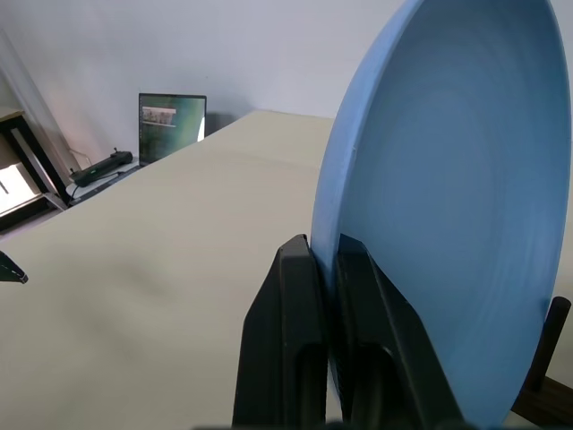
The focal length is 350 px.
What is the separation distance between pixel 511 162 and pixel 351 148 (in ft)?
0.472

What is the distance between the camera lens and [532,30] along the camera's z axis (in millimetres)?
140

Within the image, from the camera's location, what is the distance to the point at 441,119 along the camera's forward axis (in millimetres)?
135

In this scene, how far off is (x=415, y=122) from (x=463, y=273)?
87 mm

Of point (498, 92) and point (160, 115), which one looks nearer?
point (498, 92)

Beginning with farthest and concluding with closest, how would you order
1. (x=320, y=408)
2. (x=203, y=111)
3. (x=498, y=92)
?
(x=203, y=111) > (x=498, y=92) > (x=320, y=408)

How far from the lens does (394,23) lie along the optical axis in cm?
8.1

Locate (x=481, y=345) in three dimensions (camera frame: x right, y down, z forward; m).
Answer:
(0.099, 0.064, 0.173)

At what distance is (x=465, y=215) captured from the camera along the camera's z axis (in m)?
0.163

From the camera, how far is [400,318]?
0.217ft

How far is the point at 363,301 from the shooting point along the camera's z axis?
6.7cm

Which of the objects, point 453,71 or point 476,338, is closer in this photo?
point 453,71

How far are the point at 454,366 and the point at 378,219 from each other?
9.8cm

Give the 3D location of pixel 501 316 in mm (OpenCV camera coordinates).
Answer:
(113, 51, 180)

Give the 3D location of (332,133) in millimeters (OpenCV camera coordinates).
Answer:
(12, -19, 82)

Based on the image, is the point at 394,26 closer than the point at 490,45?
Yes

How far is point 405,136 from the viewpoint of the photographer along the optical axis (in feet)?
0.398

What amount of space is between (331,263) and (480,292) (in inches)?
5.55

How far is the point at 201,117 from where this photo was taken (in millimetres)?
865

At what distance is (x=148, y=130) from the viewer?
3.230 feet

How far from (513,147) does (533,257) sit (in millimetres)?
61

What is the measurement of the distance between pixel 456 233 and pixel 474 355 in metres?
0.062

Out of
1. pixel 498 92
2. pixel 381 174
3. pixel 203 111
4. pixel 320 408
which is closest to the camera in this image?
pixel 320 408
